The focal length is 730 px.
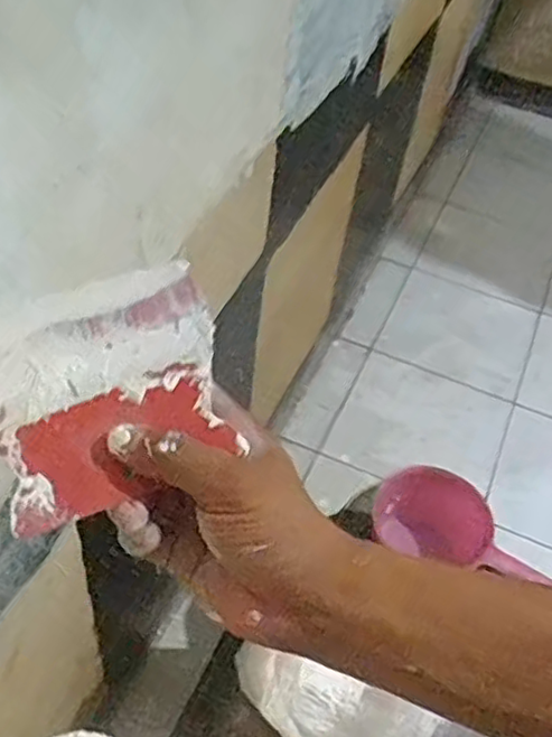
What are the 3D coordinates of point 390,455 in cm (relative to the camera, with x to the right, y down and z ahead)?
(20.2, 15.5, 129.0)

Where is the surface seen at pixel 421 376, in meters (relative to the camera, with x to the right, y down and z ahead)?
(0.273, 0.017, 1.376)

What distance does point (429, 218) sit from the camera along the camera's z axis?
5.090 ft

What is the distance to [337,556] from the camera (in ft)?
1.007

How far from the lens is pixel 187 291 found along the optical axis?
0.354 meters

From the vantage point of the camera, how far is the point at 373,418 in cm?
132.4

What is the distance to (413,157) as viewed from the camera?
141.0cm

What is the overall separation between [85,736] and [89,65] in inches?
12.90

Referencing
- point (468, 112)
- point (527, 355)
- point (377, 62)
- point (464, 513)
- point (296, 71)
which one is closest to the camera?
point (296, 71)

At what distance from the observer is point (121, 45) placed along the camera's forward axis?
1.361 feet

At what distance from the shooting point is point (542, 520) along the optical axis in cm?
121.5

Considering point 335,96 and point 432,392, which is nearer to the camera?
point 335,96

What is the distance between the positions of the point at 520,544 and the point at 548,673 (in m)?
0.959

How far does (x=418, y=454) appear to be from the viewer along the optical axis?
1.305 m

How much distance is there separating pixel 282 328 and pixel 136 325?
1.029 metres

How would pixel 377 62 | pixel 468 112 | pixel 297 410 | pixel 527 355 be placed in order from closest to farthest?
1. pixel 377 62
2. pixel 297 410
3. pixel 527 355
4. pixel 468 112

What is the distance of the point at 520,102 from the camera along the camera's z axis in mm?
1897

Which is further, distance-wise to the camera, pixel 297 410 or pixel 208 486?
pixel 297 410

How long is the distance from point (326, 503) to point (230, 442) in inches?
35.79

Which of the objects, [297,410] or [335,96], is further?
[297,410]

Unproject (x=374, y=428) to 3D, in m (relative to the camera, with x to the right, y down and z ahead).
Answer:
(0.178, 0.109, 1.315)

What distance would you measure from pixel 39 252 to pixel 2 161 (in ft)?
0.215

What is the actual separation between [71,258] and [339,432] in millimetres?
909
